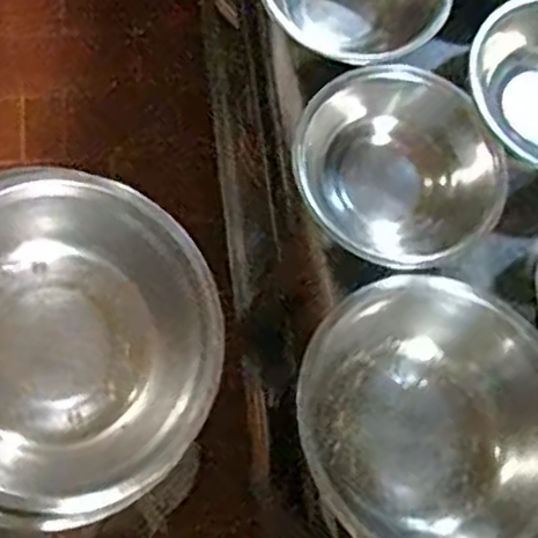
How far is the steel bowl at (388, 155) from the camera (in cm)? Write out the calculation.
Edge pixels: (292, 167), (508, 168)
True size ≈ 20.1 cm
Size in pixels = √((508 − 292)² + (168 − 167)²) = 216 px
Focal length ≈ 780 px
Depth = focal length × true size / size in pixels = 780 × 20.1 / 216 = 72.6 cm
